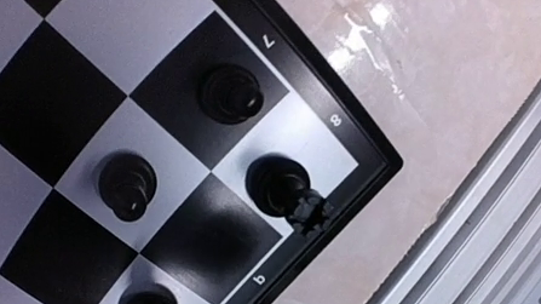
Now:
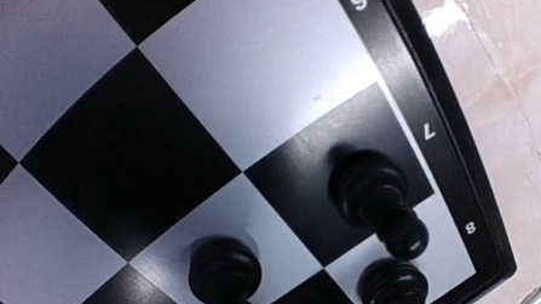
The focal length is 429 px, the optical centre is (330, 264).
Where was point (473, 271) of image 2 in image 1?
[355, 164]
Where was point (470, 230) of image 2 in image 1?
[336, 123]
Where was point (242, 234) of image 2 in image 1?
[138, 147]
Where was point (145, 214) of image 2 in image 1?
[62, 143]
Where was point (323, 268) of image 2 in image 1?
[211, 171]
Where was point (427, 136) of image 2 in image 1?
[268, 45]
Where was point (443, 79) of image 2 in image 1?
[270, 0]
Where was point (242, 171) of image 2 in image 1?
[128, 95]
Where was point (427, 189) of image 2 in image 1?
[282, 88]
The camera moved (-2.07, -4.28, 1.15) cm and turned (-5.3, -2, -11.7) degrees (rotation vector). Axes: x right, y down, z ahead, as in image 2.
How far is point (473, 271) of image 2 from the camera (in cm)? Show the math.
In image 1: (355, 164)
Lens distortion: too large to triangulate
Depth ≈ 11.8 cm
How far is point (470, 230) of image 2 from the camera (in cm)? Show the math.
In image 1: (336, 123)
Lens distortion: small
Without the rotation = (336, 123) rotated by (5.3, 2, 11.7) degrees = (385, 83)
Shift in y = 83 − 230 = -147 px
Pixels from centre = 83 − 264 = -181 px
Depth = (focal length × move down − pixels from centre × move ahead) ÷ shift = (429 × (-4.28) − (-181) × 1.15) ÷ (-147) = (-1836.12 − (-208.15)) ÷ (-147) = -1627.97 ÷ (-147) = 11.1 cm
